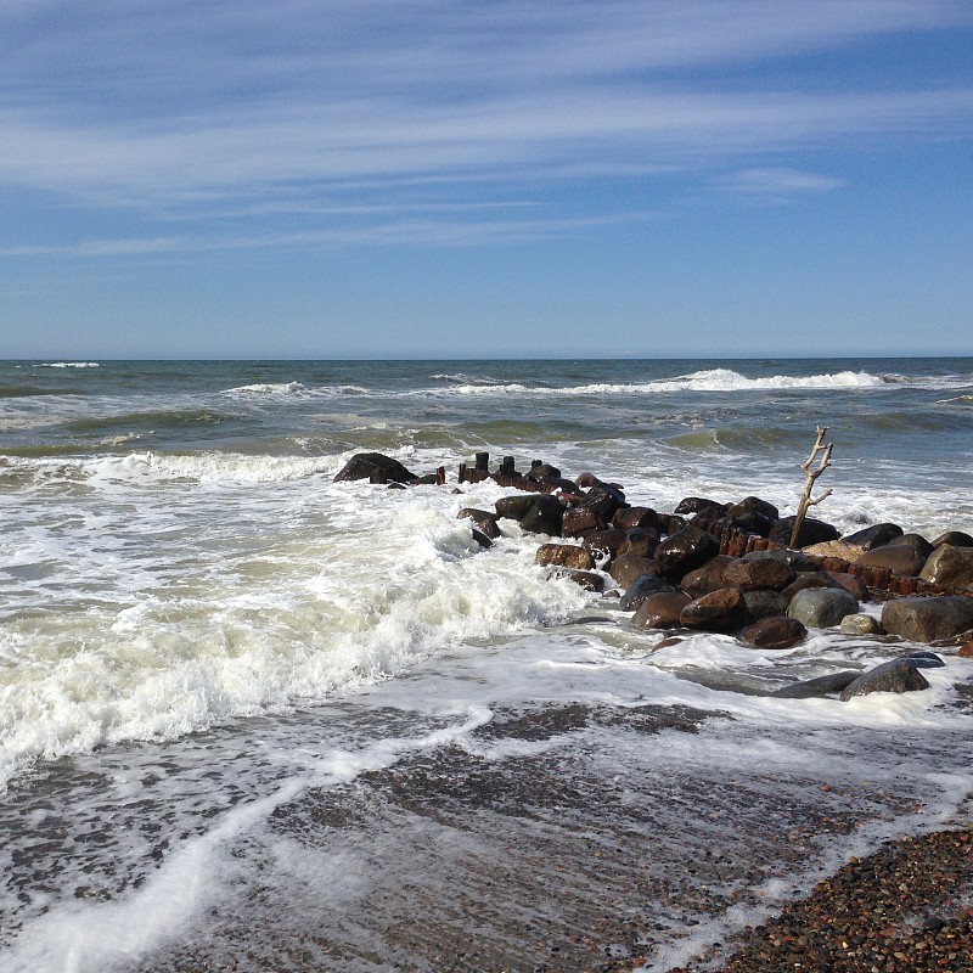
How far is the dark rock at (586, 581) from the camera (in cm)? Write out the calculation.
Edge pixels: (568, 575), (605, 585)
Actual span ≈ 36.7 cm
Span in the image = √((605 − 568)² + (585 − 575)²) = 38 px
Focal length ≈ 910 px
Depth = focal length × actual span / span in the image = 910 × 36.7 / 38 = 878.9 cm
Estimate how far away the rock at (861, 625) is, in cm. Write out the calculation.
Edge pixels: (839, 625), (881, 625)
Actual span ≈ 34.6 cm
Span in the image = 881 − 839 = 42 px
Depth = focal length × actual span / span in the image = 910 × 34.6 / 42 = 749.7 cm
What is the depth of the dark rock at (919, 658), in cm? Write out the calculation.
Edge pixels: (899, 659), (941, 659)
Actual span ≈ 30.0 cm
Span in the image = 941 − 899 = 42 px
Depth = focal length × actual span / span in the image = 910 × 30.0 / 42 = 650.0 cm
